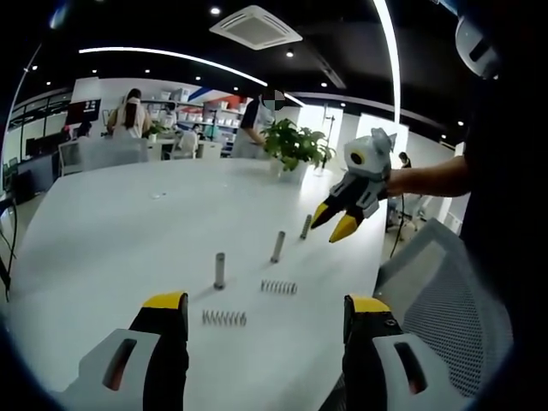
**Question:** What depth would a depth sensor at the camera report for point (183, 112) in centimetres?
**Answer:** 410 centimetres

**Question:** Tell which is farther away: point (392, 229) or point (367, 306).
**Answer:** point (392, 229)

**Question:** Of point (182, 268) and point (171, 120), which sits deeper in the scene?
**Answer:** point (171, 120)

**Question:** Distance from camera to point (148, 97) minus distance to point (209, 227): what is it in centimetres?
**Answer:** 290 centimetres

